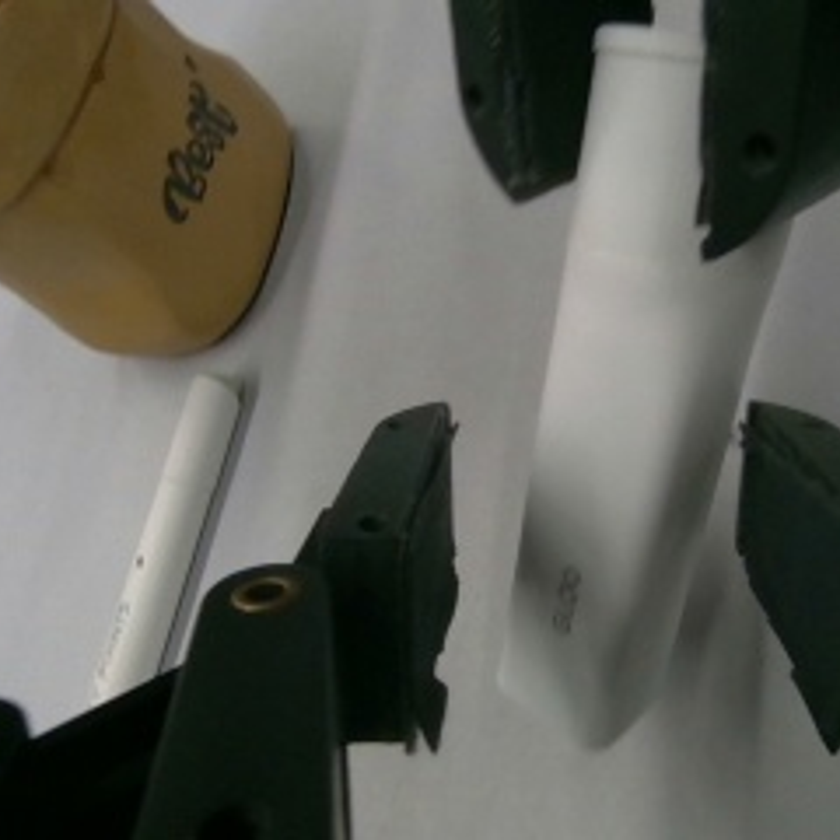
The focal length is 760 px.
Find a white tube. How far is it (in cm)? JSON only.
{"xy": [659, 309], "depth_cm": 7.3}
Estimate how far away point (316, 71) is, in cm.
22.2
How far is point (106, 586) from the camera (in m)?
0.197
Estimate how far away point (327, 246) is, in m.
0.197
